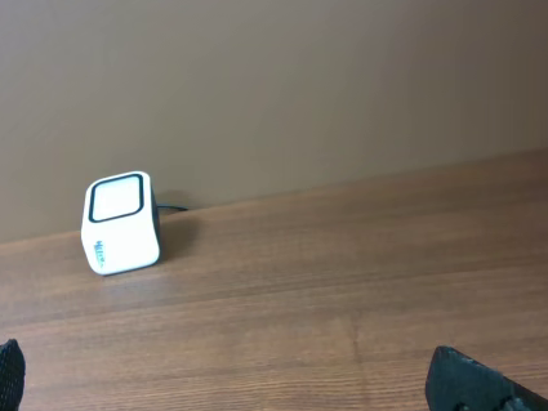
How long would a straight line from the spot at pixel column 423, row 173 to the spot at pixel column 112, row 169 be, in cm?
45.3cm

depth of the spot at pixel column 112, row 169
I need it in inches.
23.8in

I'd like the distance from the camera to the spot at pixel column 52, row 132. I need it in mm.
573mm

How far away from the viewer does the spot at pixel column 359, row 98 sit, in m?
0.587m

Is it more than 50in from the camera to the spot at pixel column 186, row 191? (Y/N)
N

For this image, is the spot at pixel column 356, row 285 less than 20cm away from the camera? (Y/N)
N

